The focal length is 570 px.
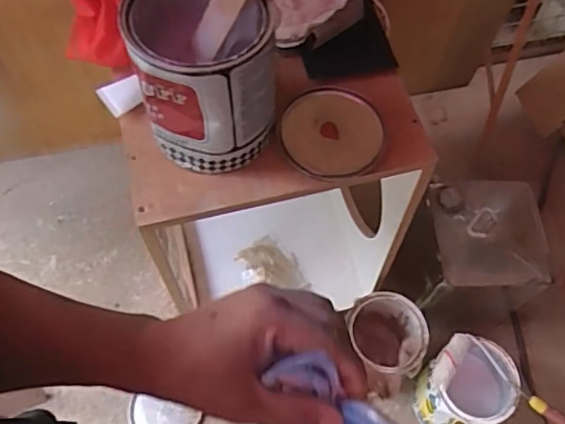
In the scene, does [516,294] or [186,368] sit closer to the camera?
[186,368]

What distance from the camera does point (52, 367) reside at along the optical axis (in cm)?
37.1

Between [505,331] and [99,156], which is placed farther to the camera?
[99,156]

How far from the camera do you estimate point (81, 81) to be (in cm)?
105.4

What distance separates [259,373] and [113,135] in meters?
0.902

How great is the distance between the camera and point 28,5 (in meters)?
0.947

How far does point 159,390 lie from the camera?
358 mm

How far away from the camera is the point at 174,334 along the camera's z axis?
0.359 meters

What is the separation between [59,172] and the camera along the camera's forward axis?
153.8cm

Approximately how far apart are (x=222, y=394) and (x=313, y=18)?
0.650m

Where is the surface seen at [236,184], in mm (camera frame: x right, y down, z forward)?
(-59, -37, 770)

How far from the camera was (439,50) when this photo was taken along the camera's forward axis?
1.310m

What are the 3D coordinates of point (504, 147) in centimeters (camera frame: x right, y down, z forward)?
(57.4, -16.5, 143.0)

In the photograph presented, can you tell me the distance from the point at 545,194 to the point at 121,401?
1091 millimetres

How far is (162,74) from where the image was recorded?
0.627 m

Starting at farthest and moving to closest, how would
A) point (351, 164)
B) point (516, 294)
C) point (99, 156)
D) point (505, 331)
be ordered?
point (99, 156)
point (505, 331)
point (516, 294)
point (351, 164)

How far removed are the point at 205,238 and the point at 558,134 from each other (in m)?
0.880

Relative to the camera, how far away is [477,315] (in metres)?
1.244

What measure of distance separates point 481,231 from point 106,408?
845 mm

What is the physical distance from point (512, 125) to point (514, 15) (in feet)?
0.895

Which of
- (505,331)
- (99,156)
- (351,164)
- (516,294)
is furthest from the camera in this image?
(99,156)

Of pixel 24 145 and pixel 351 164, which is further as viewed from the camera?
pixel 24 145

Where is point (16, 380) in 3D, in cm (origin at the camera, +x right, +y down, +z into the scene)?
(-16.4, 10.5, 37.9)
